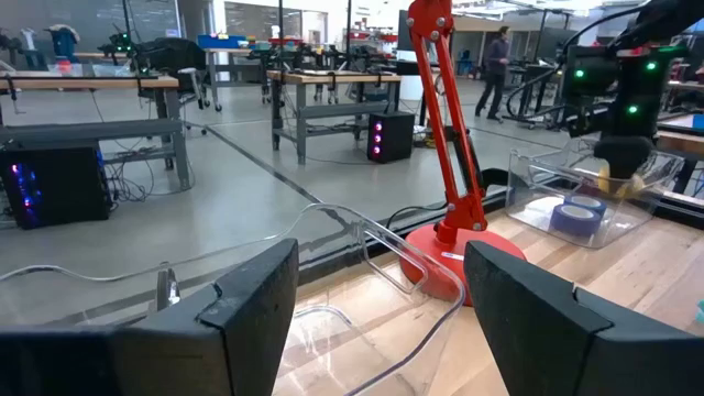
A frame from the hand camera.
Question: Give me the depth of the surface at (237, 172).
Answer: 11ft.

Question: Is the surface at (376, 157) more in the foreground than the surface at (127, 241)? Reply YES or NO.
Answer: NO.

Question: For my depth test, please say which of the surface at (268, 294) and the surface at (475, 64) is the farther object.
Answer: The surface at (475, 64).

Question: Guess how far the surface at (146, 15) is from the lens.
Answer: 13ft.

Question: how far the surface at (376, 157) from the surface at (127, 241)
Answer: 8ft.

